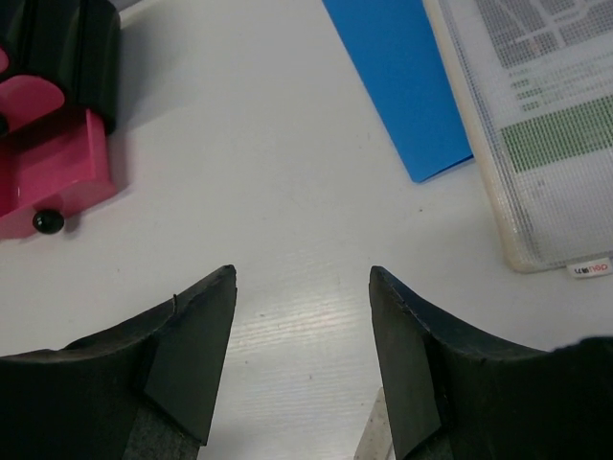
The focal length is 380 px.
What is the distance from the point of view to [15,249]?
0.475m

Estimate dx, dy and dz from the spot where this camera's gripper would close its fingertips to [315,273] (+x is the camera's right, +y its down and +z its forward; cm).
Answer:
(0.7, 2.1, 17.6)

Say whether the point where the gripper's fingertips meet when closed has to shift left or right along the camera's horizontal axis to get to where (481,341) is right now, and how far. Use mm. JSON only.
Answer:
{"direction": "right", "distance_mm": 39}

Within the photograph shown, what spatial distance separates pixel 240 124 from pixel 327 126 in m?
0.101

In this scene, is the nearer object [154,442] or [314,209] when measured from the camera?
[154,442]

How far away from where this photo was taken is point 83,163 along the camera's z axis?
1.532 feet

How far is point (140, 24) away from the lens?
53.4cm

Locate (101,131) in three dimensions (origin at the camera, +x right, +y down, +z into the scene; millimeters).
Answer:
(-257, -116, 450)

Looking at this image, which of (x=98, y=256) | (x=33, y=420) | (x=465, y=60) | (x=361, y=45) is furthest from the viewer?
(x=98, y=256)

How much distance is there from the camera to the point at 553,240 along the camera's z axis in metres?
0.263

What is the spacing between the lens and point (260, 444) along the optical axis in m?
0.296

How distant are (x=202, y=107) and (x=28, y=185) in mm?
268

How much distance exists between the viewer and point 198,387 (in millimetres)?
103

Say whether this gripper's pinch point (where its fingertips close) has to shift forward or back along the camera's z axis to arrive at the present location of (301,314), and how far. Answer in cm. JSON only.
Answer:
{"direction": "forward", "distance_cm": 16.9}

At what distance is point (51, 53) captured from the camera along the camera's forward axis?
0.397 metres

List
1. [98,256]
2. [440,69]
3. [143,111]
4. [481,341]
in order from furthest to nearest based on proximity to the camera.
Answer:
[143,111]
[98,256]
[440,69]
[481,341]

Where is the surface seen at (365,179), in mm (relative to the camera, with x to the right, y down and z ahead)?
(46, -43, 336)

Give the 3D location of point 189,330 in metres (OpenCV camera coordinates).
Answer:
(-0.032, 0.026, 0.096)

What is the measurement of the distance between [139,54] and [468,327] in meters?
0.572

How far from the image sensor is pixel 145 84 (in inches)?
19.20

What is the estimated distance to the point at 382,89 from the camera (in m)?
0.357

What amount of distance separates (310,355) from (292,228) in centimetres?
11.2

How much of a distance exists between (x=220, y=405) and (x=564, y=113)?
1.178 feet

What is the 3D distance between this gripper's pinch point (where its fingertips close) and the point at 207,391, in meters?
0.055

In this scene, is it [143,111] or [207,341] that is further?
[143,111]

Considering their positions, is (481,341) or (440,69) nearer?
(481,341)

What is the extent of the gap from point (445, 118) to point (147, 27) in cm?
44.6
